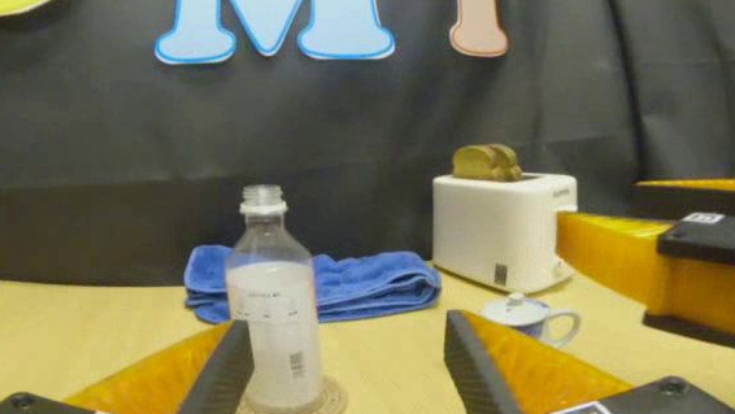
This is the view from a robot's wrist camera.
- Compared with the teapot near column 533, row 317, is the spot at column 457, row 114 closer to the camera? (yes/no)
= No
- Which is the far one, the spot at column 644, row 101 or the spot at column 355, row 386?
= spot at column 644, row 101
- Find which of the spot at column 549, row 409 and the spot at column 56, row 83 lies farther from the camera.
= spot at column 56, row 83
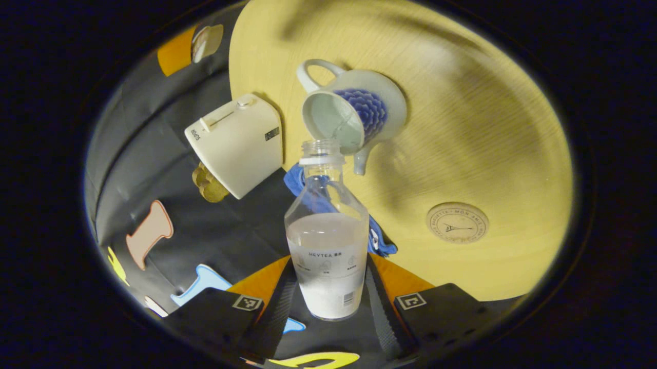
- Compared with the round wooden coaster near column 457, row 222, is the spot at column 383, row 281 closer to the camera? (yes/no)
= Yes
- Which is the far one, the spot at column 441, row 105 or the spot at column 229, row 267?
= spot at column 229, row 267
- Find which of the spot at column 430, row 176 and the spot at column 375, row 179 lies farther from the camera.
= spot at column 375, row 179
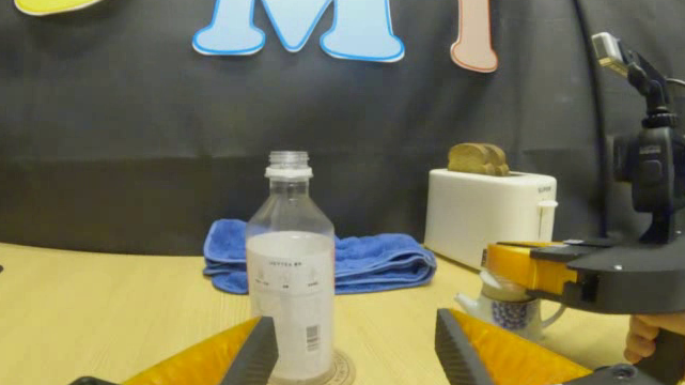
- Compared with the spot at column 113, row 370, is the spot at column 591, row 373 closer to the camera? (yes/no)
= Yes
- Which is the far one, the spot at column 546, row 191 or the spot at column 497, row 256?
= spot at column 546, row 191
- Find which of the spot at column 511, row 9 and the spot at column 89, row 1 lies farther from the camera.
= spot at column 511, row 9
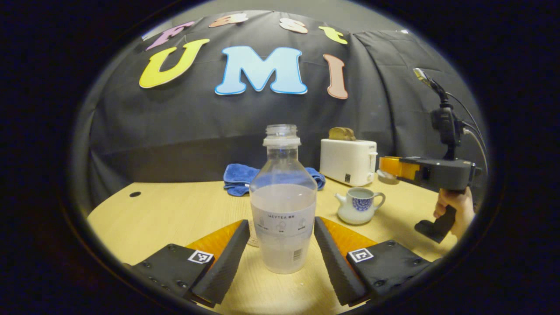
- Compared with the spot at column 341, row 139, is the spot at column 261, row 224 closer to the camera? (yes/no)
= Yes
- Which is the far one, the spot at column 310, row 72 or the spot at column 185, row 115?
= spot at column 310, row 72
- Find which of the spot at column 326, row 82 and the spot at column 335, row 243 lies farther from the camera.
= spot at column 326, row 82
